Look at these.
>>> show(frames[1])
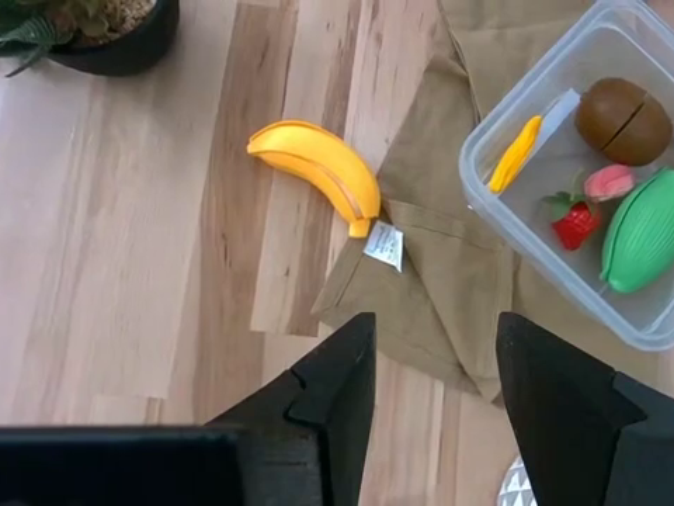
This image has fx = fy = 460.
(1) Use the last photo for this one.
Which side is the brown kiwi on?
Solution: right
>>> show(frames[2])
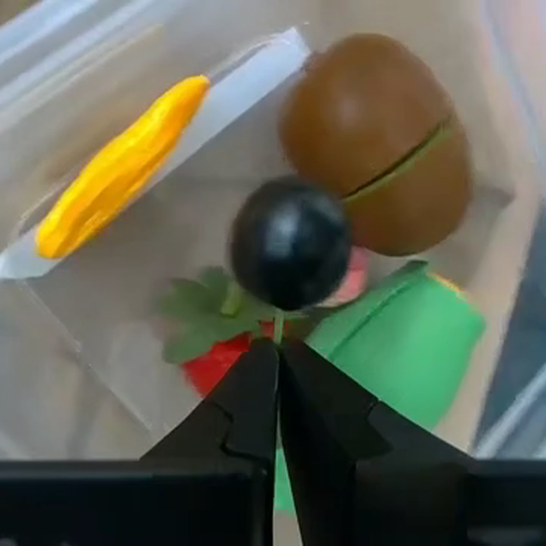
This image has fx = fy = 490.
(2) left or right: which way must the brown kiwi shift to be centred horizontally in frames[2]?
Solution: left
